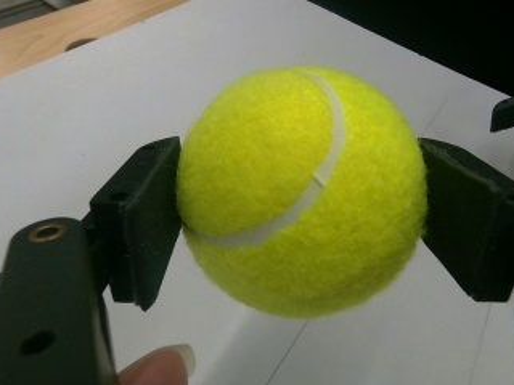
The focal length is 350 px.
1. Does a 8.6 centimetres opening suffice to grasp the tennis ball across its width? Write 1 for yes and 0 for no.
1
2. Depth of the tennis ball from the viewer? A rough figure will do.
It's about 8 centimetres away.
